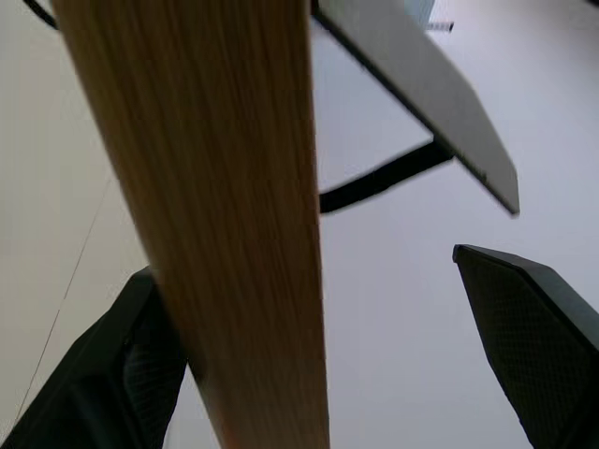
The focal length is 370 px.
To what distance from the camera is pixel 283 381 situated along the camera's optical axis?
0.076m

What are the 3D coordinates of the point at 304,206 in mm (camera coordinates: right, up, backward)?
(2, 3, -59)

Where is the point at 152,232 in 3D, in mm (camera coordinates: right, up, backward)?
(-23, -1, -60)

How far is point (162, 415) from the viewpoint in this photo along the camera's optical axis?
0.238 ft

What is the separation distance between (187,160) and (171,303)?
1.03 inches

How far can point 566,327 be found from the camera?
63mm

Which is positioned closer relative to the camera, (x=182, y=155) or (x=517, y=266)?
(x=182, y=155)

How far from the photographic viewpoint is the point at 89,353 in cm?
6.0

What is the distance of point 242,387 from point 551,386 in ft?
0.193

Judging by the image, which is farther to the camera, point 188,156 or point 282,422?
point 282,422

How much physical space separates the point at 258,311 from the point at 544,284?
0.055 meters

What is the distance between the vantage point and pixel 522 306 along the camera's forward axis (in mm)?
75

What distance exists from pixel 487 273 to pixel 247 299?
5.9cm

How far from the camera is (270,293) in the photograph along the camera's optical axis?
0.210 ft

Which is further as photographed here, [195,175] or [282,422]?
[282,422]

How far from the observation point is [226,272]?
2.41 inches

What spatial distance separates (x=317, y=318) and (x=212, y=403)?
0.032 m

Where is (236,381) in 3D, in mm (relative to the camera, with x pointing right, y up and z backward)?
(-12, -32, -75)

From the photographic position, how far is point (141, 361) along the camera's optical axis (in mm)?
64

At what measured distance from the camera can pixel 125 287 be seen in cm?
7.4

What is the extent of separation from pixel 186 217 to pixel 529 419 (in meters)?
0.077
